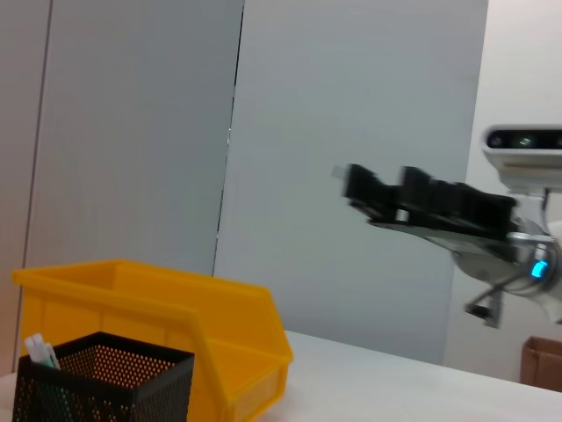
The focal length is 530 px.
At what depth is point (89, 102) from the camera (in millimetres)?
611

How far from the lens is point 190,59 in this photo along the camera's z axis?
2.638 ft

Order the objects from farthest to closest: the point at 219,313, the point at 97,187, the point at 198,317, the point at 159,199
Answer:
the point at 159,199
the point at 97,187
the point at 219,313
the point at 198,317

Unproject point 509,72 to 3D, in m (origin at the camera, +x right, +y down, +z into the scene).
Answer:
(1.032, -0.621, 2.381)

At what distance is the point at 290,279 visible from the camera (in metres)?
0.91

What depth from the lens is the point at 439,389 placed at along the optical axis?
65.2cm

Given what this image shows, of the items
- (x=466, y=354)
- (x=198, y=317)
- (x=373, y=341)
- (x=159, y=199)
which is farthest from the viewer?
(x=466, y=354)

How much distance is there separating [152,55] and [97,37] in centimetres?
10.9

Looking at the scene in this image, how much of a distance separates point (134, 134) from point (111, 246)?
0.15 m

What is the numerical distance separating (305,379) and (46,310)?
12.03 inches

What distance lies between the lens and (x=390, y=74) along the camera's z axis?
0.89 metres

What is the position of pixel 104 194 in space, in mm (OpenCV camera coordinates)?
(-206, -23, 648)

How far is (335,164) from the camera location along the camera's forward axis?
90.0 centimetres

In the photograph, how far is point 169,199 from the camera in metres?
0.78

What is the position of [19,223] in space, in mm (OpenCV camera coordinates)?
(-254, 10, 536)

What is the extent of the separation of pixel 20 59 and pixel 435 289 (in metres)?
0.67

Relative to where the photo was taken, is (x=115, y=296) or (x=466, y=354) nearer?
(x=115, y=296)

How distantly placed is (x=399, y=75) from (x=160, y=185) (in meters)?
0.43

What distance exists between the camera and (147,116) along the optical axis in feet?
2.34

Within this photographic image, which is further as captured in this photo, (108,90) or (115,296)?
(108,90)

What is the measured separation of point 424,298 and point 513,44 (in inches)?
75.72

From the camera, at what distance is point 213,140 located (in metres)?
0.89

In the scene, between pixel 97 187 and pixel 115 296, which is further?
pixel 97 187
